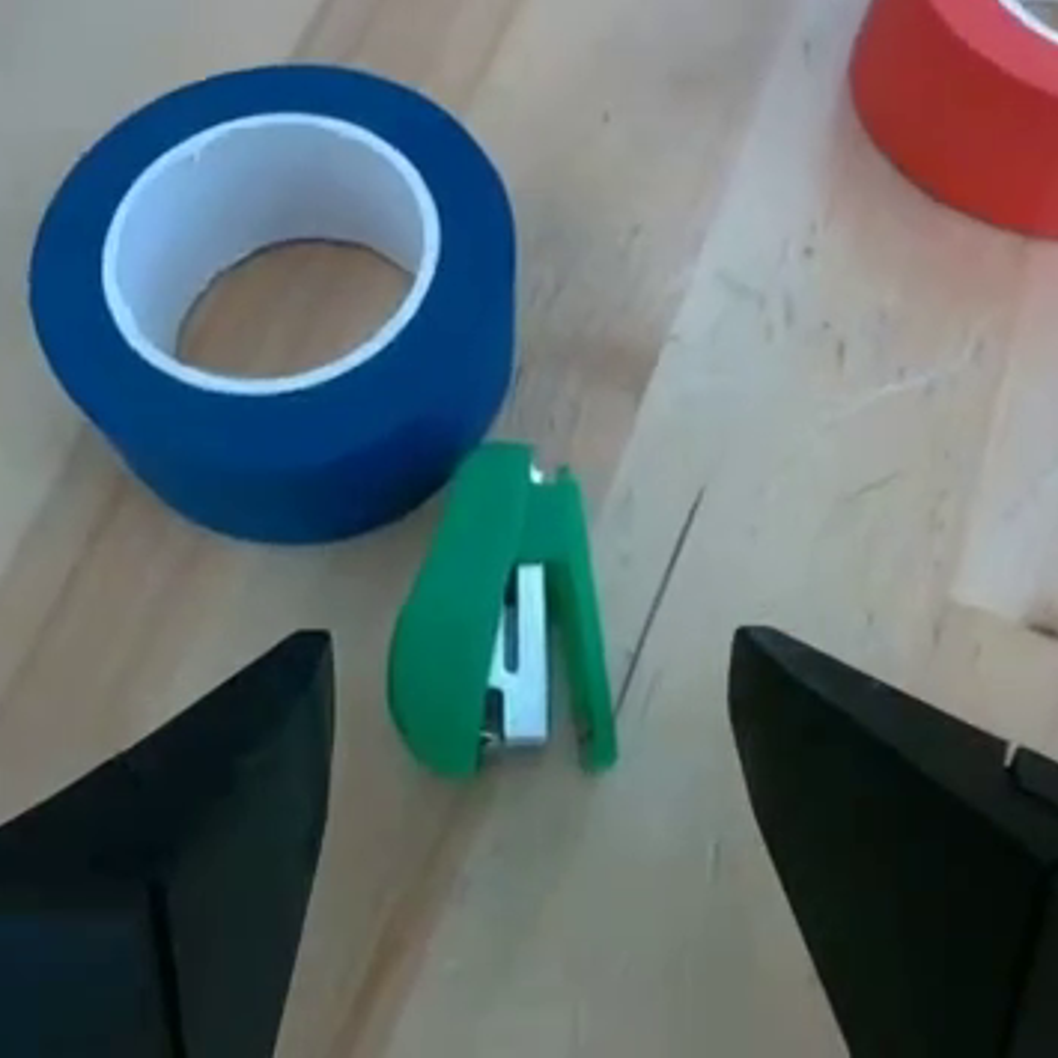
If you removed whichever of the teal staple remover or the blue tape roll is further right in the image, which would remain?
The blue tape roll
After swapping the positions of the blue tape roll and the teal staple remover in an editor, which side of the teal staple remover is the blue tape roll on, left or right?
Right
